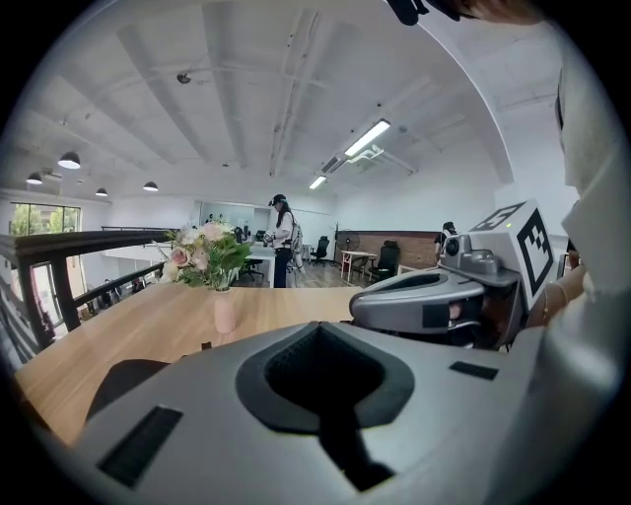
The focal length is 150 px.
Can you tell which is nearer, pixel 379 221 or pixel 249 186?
pixel 379 221

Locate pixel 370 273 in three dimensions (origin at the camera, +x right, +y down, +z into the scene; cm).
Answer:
(145.3, 62.4, 383.8)

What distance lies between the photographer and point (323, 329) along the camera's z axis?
96mm

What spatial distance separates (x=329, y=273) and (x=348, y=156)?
3.054 m

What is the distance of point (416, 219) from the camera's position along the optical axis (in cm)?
284.6

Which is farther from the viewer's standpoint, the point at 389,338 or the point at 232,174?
the point at 232,174

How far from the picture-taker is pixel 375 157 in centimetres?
265.0

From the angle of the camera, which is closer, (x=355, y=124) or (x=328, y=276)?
(x=355, y=124)

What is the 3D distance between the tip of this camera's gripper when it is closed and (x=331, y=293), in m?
0.708

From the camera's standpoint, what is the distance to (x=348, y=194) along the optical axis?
5.151m

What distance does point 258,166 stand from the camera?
4.678m

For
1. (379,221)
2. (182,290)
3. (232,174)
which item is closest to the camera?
(182,290)

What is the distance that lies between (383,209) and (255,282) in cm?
359.7

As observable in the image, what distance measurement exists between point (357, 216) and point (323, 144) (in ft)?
7.819

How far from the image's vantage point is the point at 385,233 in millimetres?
3645

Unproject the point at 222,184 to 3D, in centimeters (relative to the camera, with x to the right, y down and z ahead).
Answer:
(-340.1, -238.5, 461.2)

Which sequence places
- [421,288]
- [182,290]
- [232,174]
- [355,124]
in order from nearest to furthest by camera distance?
[421,288]
[182,290]
[355,124]
[232,174]

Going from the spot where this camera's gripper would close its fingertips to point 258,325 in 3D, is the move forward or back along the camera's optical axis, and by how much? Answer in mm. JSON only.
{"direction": "forward", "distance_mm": 315}

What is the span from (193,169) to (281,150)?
3.625 m

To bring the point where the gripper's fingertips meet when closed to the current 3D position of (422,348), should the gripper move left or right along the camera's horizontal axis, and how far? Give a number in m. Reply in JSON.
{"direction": "right", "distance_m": 0.040}

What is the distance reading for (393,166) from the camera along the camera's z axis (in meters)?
2.828

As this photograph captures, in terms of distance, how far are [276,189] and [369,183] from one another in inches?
129.45

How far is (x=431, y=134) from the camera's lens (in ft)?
6.007

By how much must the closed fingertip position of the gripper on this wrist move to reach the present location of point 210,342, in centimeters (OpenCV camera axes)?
(-28.3, 18.7, 19.2)

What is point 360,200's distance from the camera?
455.5 centimetres

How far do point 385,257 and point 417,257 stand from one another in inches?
31.78

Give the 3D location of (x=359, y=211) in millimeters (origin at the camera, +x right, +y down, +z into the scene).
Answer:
(1383, -1252, 4572)
